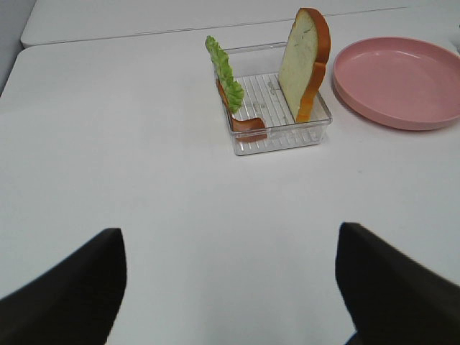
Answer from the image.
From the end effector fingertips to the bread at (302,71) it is 0.400 m.
